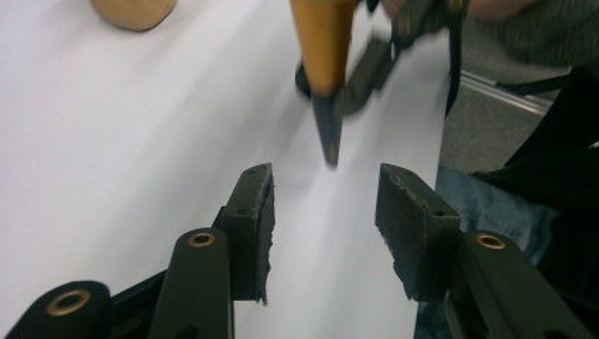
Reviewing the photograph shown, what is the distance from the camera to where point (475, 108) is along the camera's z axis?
1280 mm

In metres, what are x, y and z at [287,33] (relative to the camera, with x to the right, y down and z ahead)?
(-0.013, -0.147, 0.330)

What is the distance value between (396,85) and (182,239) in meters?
0.295

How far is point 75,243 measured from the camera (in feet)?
0.672

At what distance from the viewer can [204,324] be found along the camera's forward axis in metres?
0.048

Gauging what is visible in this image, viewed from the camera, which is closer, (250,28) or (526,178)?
(250,28)

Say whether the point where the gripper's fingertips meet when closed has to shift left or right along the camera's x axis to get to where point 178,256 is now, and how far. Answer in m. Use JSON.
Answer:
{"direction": "left", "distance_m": 0.035}

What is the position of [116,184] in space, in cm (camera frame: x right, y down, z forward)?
(-13.7, 1.1, 22.8)

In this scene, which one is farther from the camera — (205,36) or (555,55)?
(205,36)

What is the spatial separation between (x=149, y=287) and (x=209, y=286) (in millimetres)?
18

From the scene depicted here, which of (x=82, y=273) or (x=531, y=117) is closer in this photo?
(x=82, y=273)

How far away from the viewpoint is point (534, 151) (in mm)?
417

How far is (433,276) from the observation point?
2.97 inches

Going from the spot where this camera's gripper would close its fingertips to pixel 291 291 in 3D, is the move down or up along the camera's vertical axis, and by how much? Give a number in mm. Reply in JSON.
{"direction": "down", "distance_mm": 76}

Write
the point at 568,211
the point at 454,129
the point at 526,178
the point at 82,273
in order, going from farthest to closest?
1. the point at 454,129
2. the point at 526,178
3. the point at 568,211
4. the point at 82,273

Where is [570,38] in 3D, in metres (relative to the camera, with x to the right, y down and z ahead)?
(0.181, -0.088, 0.205)

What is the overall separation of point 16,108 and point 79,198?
0.104 metres

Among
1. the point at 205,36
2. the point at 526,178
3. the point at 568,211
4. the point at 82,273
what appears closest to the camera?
the point at 82,273

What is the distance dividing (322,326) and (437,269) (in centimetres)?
15.0

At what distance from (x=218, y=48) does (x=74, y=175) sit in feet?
0.566

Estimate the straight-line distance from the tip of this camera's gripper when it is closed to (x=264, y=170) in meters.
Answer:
0.024

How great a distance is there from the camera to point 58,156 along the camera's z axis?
232 millimetres

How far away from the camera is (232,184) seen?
240 mm

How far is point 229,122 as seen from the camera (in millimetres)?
267

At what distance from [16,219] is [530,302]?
11.01 inches

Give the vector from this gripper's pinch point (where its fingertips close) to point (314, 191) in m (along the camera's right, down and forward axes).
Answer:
(0.002, 0.010, 0.133)

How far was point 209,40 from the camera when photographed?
0.311 metres
